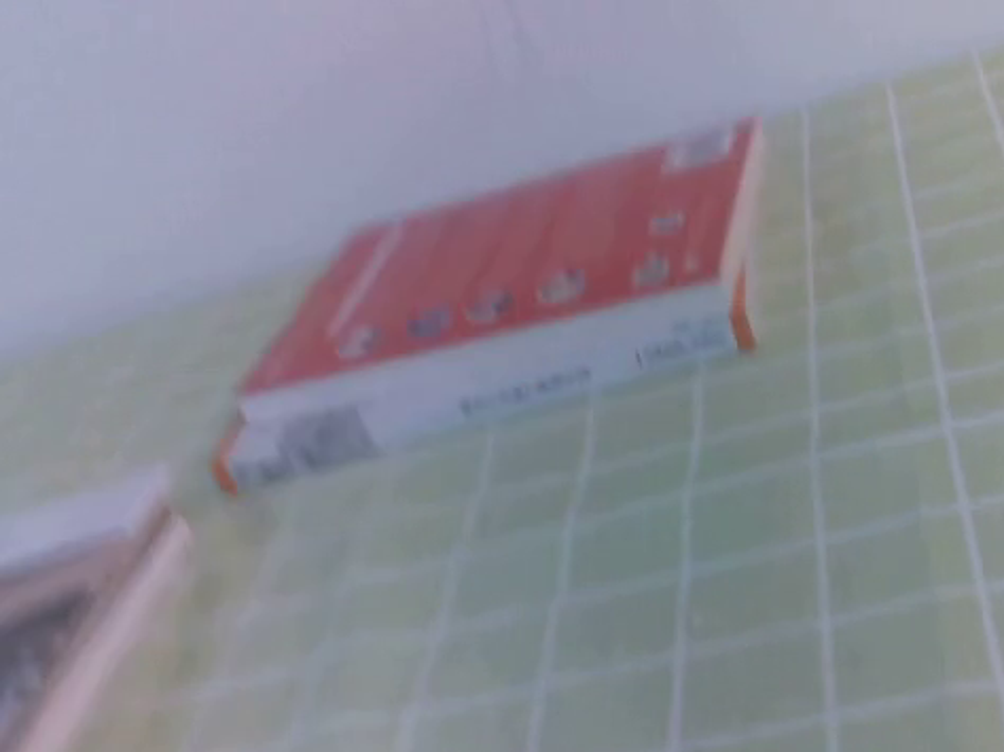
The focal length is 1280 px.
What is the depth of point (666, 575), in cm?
43.4
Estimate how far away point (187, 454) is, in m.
0.657
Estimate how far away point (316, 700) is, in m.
0.452
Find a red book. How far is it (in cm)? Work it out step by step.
Location: (520, 295)
Edge pixels: (246, 377), (753, 232)
Apparent size = √((753 - 246)² + (377 - 232)²) = 527 px
True size ≈ 25.2 cm
Depth = focal length × true size / apparent size = 1280 × 25.2 / 527 = 61.2 cm
